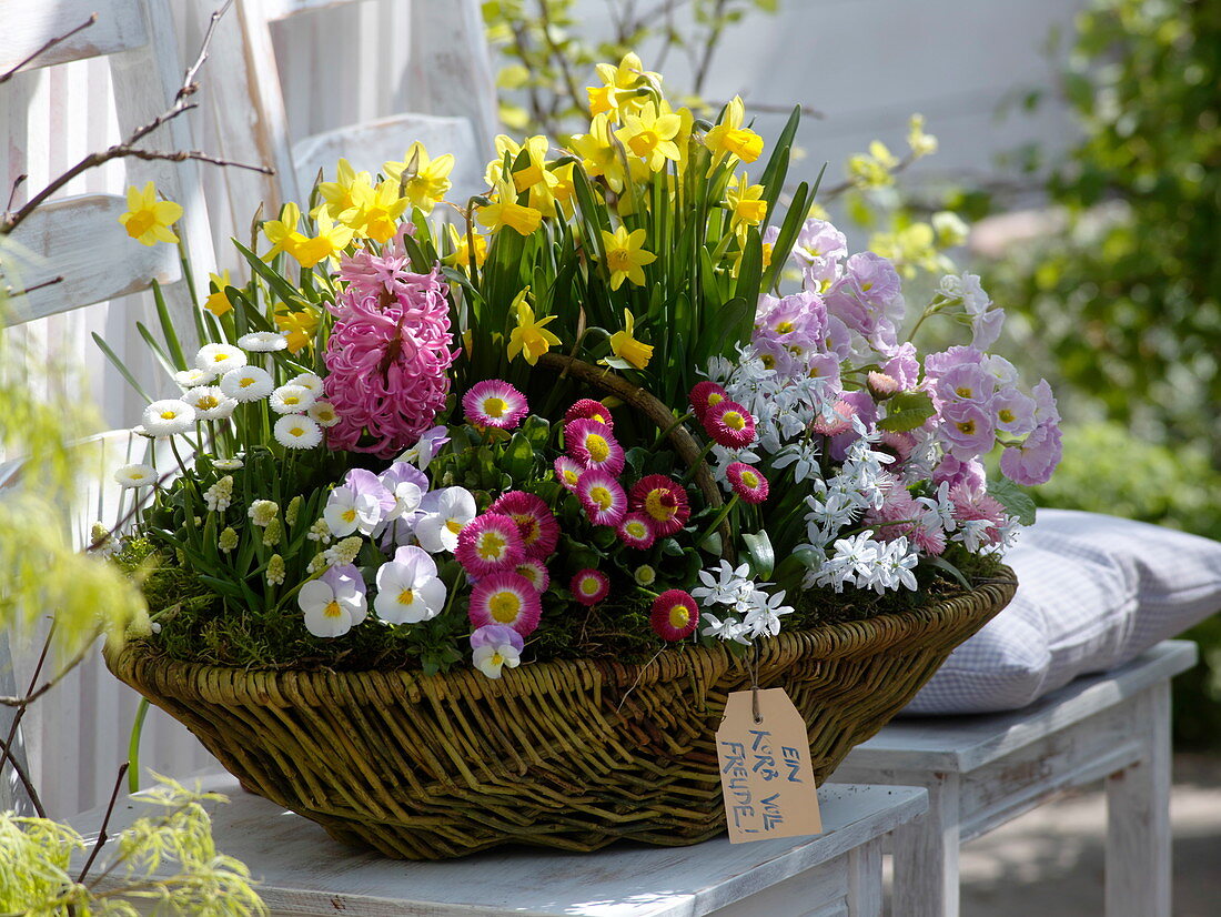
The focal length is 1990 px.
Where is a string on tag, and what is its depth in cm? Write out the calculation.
Location: (755, 682)
Opposite edges: (754, 644), (756, 724)
Span in the image = √((756 - 754)² + (724 - 644)²) = 80 px
Physical span ≈ 5.0 cm
Depth = focal length · physical span / span in the image = 1990 · 5.0 / 80 = 124.4 cm
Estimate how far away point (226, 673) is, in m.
1.178
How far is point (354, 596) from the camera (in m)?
1.155
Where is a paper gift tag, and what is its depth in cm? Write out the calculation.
Location: (766, 769)
Opposite edges: (752, 692), (777, 836)
Span in the image = √((777 - 752)² + (836 - 692)²) = 146 px
Physical span ≈ 9.4 cm
Depth = focal length · physical span / span in the image = 1990 · 9.4 / 146 = 128.1 cm
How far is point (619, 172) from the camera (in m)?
1.301
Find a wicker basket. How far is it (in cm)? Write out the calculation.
Location: (540, 735)
Opposite edges: (124, 681), (1010, 595)
Span in the image = √((1010 - 124)² + (681 - 595)²) = 890 px
Physical span ≈ 54.8 cm
Depth = focal length · physical span / span in the image = 1990 · 54.8 / 890 = 122.5 cm
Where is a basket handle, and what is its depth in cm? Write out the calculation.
Location: (658, 419)
Opposite edges: (556, 353), (734, 555)
Span in the image = √((734 - 556)² + (555 - 353)²) = 269 px
Physical span ≈ 17.1 cm
Depth = focal length · physical span / span in the image = 1990 · 17.1 / 269 = 126.5 cm
